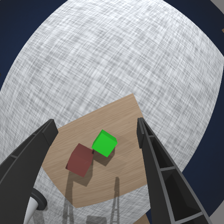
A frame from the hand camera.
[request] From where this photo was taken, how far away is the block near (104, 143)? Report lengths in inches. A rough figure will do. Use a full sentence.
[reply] The camera is separated from the block near (104, 143) by 7 in.
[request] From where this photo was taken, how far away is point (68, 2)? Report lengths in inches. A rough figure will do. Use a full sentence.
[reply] The camera is separated from point (68, 2) by 8 in.
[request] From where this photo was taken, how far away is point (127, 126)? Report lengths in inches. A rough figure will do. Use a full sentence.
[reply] The camera is separated from point (127, 126) by 9 in.
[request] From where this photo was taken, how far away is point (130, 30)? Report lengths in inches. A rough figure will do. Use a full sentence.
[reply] The camera is separated from point (130, 30) by 8 in.
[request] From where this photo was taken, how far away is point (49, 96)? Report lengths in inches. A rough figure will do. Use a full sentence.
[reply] The camera is separated from point (49, 96) by 8 in.
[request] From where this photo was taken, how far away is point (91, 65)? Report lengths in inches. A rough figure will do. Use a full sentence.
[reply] The camera is separated from point (91, 65) by 8 in.
